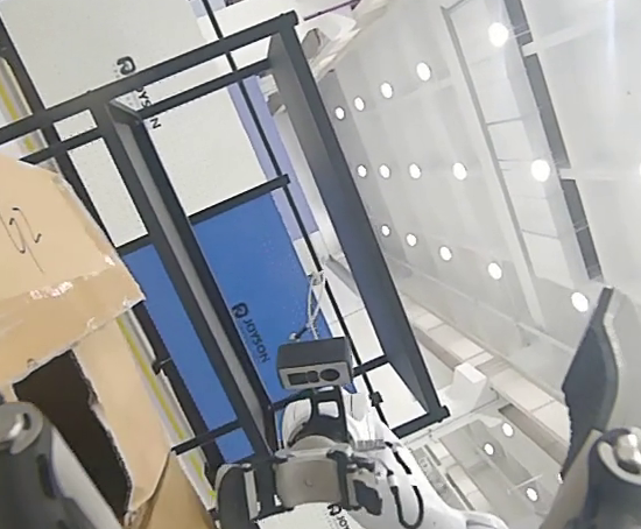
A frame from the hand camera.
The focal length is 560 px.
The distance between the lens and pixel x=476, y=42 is 581.5 cm.
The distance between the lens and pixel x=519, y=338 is 713.2 cm.
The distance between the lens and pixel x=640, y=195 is 519.1 cm.
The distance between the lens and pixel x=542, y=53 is 526.4 cm.
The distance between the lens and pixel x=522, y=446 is 658.6 cm.
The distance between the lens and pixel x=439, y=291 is 732.4 cm.
